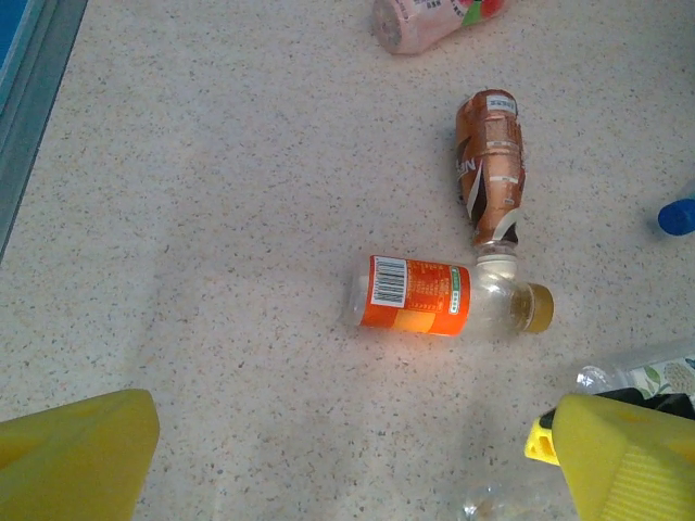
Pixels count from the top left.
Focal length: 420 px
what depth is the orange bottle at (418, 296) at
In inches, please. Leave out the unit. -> 12.1
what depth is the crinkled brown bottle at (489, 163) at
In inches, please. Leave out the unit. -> 13.9
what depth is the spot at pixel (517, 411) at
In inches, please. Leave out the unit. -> 13.2
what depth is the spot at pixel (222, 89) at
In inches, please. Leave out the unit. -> 16.6
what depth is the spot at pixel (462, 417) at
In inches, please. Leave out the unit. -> 13.0
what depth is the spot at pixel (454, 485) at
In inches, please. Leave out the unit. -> 12.3
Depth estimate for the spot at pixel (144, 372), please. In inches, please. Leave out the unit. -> 12.8
